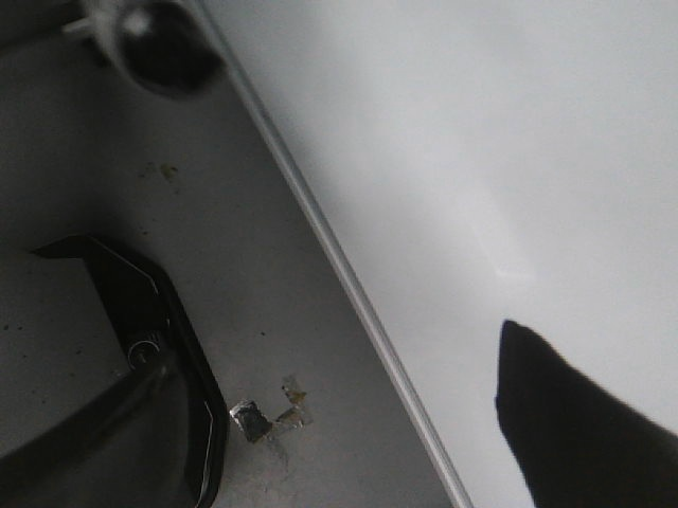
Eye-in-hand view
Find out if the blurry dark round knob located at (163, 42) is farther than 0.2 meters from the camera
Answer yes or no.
No

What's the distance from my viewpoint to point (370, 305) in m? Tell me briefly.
About 0.394 meters from the camera.

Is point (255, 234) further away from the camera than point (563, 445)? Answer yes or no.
Yes

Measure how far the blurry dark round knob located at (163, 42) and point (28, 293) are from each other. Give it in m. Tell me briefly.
Roughly 0.677 meters in a straight line.

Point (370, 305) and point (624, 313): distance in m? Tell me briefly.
roughly 0.176 meters

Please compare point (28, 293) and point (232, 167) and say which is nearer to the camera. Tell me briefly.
Point (28, 293).

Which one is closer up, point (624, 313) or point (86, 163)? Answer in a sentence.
Point (624, 313) is closer to the camera.

